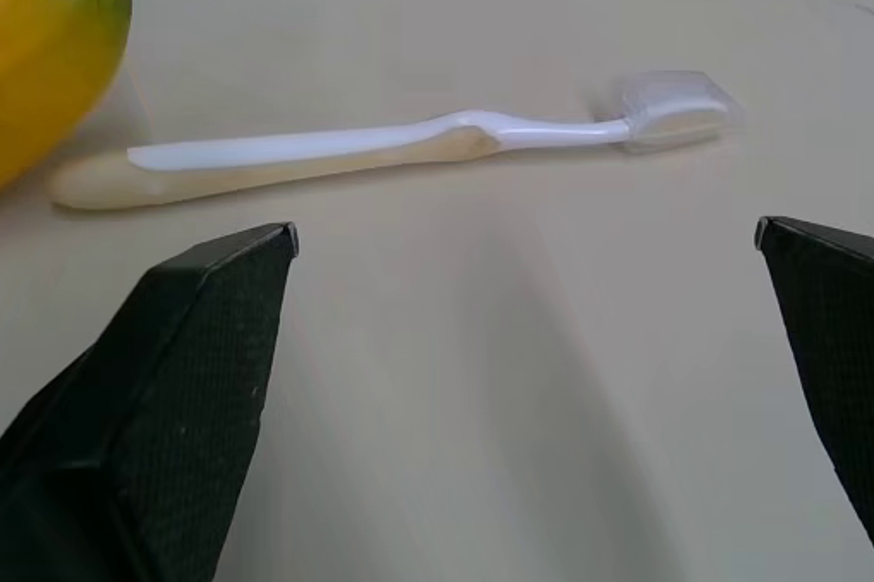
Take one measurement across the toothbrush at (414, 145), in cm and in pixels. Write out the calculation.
Physical span ≈ 18.3 cm
Opposite edges: (52, 197), (732, 100)
Span in pixels = √((732 - 52)² + (197 - 100)²) = 687 px
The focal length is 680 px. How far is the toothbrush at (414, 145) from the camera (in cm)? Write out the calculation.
Depth = focal length · physical span / span in pixels = 680 · 18.3 / 687 = 18.1 cm
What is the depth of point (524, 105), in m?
0.206
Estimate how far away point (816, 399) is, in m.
0.086
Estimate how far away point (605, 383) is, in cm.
15.4
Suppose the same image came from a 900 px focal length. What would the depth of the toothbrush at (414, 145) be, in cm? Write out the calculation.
Depth = focal length · physical span / span in pixels = 900 · 18.3 / 687 = 24.0 cm
